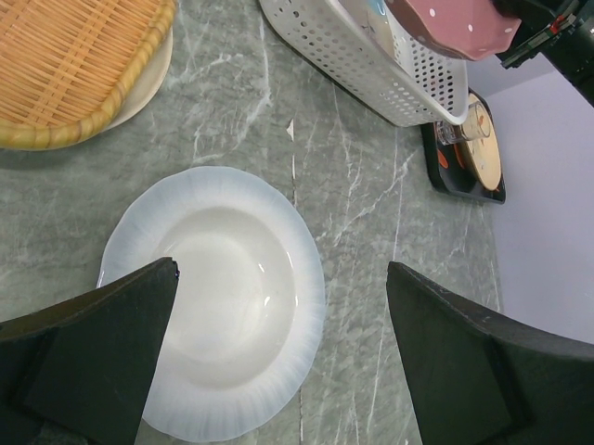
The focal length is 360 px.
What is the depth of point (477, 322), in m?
0.08
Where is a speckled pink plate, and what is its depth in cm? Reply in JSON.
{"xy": [469, 30], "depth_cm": 31.9}
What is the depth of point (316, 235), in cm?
37.4
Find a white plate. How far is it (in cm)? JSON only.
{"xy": [244, 334], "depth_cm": 28.2}
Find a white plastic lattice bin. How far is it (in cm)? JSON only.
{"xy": [418, 87], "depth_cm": 40.4}
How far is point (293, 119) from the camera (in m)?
0.38
